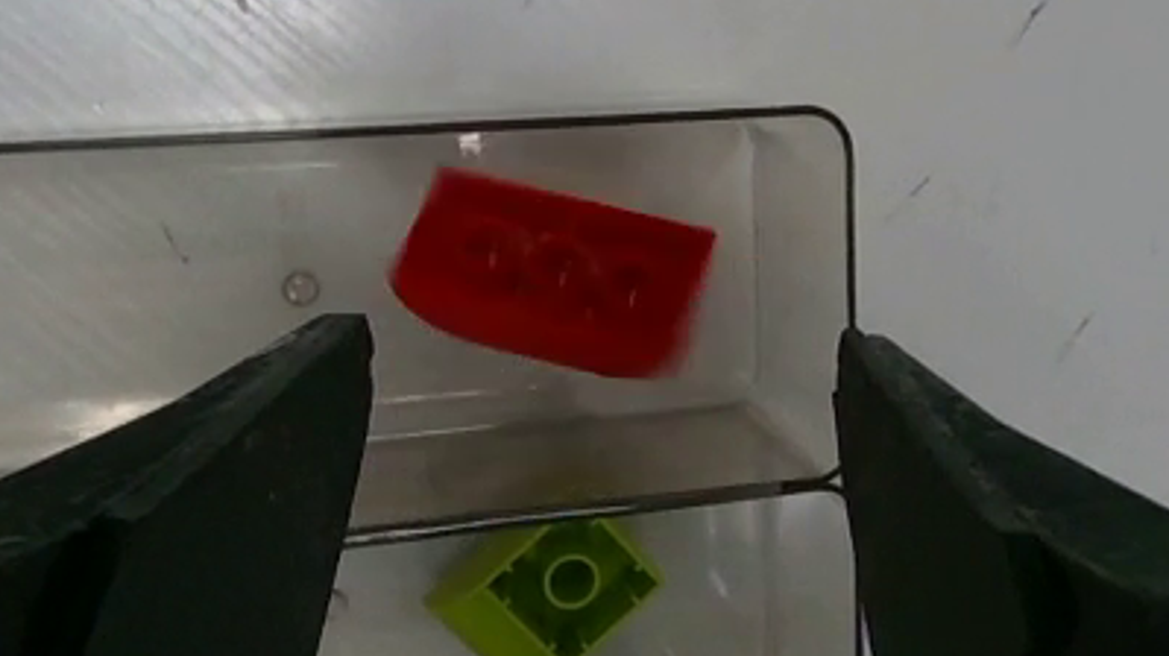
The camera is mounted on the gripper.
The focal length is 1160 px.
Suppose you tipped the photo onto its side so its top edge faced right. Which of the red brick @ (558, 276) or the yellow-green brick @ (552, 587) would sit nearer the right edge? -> The red brick
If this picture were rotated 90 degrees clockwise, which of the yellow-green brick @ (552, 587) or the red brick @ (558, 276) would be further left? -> The yellow-green brick
